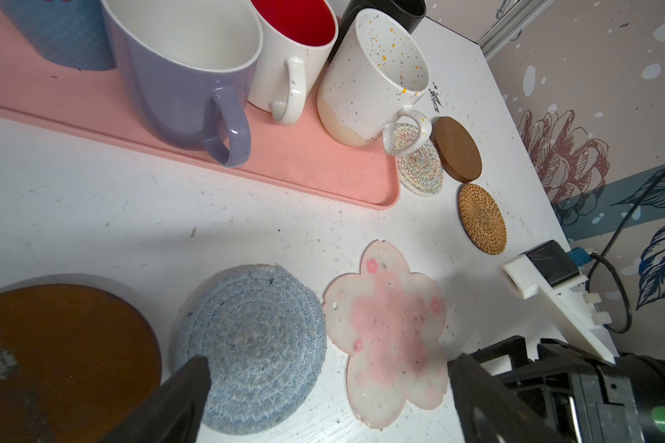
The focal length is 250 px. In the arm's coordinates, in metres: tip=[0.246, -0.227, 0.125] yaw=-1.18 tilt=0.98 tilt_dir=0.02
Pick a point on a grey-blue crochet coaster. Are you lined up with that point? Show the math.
Grey-blue crochet coaster: pixel (250, 344)
Where the gripper would land if lowered vertically: (253, 355)
Error right in the image ≈ -0.003 m
Error up in the image ≈ 0.008 m
Image right, in the arm's axes = (cos(yaw), sin(yaw)) = (cos(-1.18), sin(-1.18)) = (0.381, -0.925)
Image up, in the arm's axes = (-sin(yaw), cos(yaw)) = (0.925, 0.381)
Move = error right * image right + error up * image up = -0.003 * (0.381, -0.925) + 0.008 * (0.925, 0.381) = (0.006, 0.006) m
New position = tip + move = (0.246, -0.227) + (0.006, 0.006) = (0.252, -0.221) m
Length of the move = sqrt(0.006^2 + 0.006^2) = 0.008 m
Lined up (within 0.02 m)? 0.008 < 0.02, so yes
